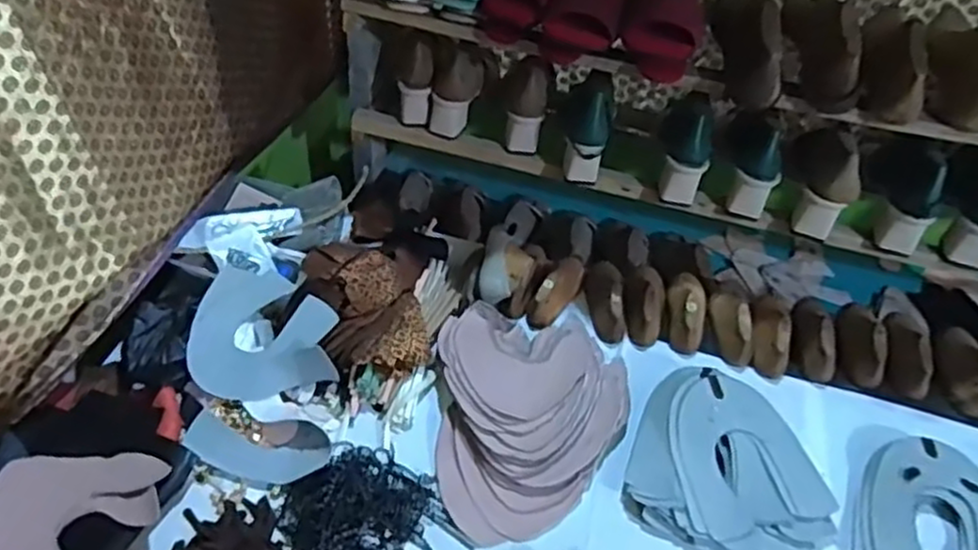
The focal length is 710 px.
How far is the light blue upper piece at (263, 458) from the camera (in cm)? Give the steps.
Edge pixels: (181, 440), (329, 459)
Actual span ≈ 16.8 cm
Span in the image = √((329 − 181)² + (459 − 440)²) = 149 px
Distance from the camera = focal length × actual span ÷ span in the image = 710 × 16.8 ÷ 149 = 80.1 cm
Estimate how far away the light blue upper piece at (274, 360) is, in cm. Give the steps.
Edge pixels: (191, 323), (336, 323)
Actual span ≈ 18.2 cm
Span in the image = 336 − 191 = 145 px
Distance from the camera = focal length × actual span ÷ span in the image = 710 × 18.2 ÷ 145 = 89.1 cm
